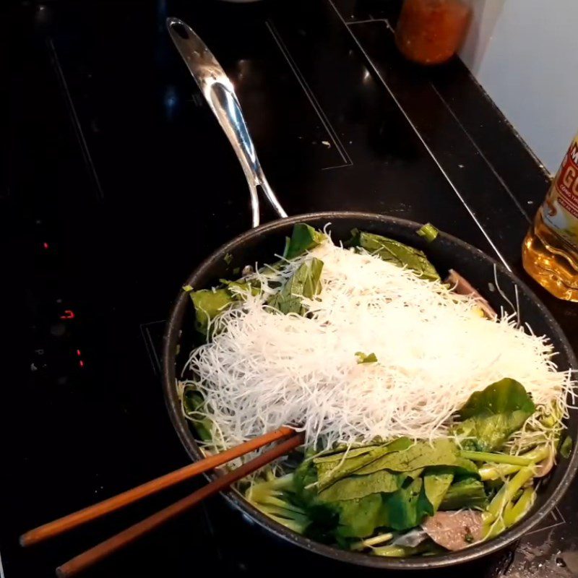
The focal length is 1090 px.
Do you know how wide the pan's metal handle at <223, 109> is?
The physical width of the pan's metal handle at <223, 109> comes out to 0.8 inches.
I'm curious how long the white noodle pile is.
The longest measurement of the white noodle pile is around 8.7 inches.
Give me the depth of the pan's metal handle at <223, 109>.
The camera is separated from the pan's metal handle at <223, 109> by 34.3 inches.
